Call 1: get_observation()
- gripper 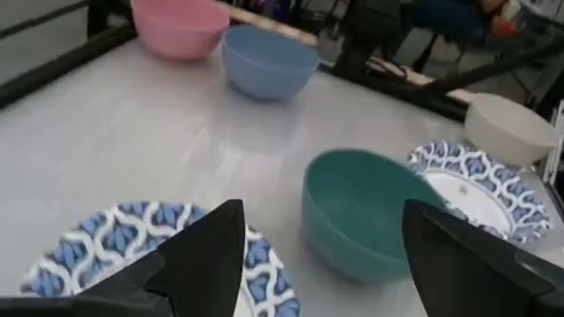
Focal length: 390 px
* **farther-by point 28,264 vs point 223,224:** 0.220 m
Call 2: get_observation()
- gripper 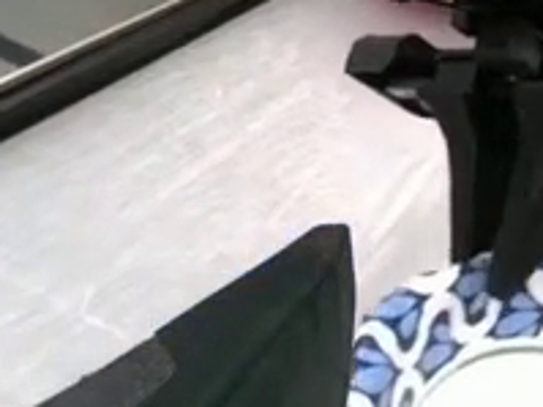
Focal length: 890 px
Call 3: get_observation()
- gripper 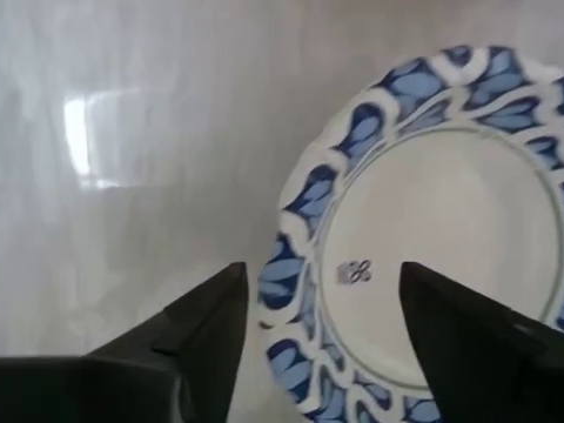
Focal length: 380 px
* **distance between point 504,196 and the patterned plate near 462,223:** 0.023 m
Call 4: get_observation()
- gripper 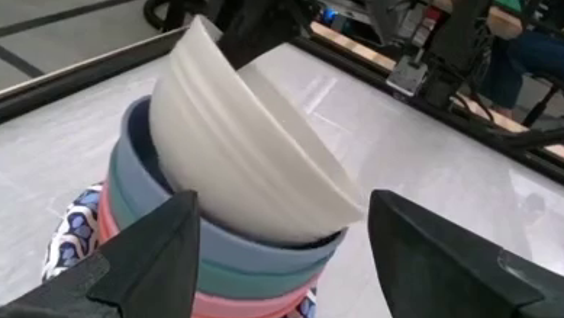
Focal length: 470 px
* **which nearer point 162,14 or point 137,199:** point 137,199
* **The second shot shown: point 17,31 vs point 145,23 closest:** point 145,23
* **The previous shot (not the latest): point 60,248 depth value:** 0.145 m
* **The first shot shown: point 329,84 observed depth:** 0.763 m
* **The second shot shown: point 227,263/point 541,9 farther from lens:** point 227,263
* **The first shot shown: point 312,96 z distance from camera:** 0.696 m
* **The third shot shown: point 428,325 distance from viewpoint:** 0.087 m
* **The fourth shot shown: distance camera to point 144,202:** 0.220 m
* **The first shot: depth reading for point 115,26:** 0.690 m
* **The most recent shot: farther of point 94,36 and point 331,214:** point 94,36
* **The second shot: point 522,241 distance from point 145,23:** 0.361 m
